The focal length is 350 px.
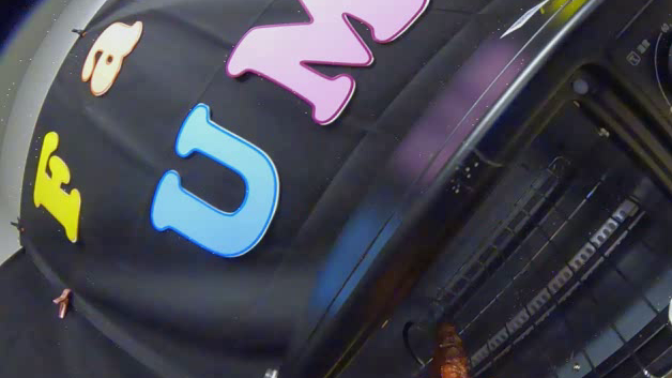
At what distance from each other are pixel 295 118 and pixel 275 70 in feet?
0.423

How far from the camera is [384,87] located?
0.646 metres

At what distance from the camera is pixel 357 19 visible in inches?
24.70

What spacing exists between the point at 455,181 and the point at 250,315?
81.3 cm

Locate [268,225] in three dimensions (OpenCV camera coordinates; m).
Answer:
(-0.149, 0.083, 0.748)

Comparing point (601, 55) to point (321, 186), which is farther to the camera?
point (321, 186)

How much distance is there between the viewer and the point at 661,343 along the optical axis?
10.3cm

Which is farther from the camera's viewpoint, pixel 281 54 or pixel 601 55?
pixel 281 54

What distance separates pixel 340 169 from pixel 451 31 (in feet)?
1.236

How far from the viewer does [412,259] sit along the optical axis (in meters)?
0.108

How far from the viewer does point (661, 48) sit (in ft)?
0.208

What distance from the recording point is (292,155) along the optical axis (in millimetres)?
711

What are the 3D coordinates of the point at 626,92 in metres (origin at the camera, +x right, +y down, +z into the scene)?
(0.080, -0.038, 0.074)

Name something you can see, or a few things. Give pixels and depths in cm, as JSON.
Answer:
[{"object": "toaster oven", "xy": [509, 121], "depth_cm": 8.7}]

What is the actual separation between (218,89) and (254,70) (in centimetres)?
9.2

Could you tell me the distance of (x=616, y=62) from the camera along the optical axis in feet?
0.233

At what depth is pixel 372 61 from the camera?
2.102ft

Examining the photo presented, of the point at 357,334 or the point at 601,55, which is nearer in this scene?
the point at 601,55
